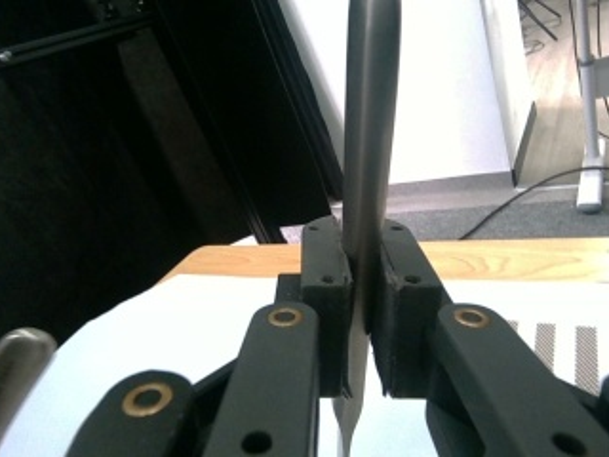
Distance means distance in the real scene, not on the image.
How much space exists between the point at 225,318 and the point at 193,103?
1242mm

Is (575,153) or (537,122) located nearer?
(575,153)

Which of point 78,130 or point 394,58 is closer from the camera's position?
point 394,58

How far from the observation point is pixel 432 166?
1.80 meters

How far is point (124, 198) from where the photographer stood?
53.66 inches

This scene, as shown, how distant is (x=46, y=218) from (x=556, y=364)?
1282 millimetres

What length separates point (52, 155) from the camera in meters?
1.19

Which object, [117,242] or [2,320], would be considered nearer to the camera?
[2,320]

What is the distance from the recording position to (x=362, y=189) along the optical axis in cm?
8.4

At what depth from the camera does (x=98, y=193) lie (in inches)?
50.98

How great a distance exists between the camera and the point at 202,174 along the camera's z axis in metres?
1.60

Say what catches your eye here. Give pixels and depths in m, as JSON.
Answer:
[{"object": "knife", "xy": [370, 134], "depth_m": 0.079}]

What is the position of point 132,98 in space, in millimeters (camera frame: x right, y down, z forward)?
(-573, -434, 1390)

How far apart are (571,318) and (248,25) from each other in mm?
1278

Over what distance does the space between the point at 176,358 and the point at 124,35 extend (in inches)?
50.26

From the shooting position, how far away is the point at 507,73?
167.1cm

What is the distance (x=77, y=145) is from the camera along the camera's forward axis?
1.25 m

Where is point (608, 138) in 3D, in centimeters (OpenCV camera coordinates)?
(127.1, -37.9, 168.1)
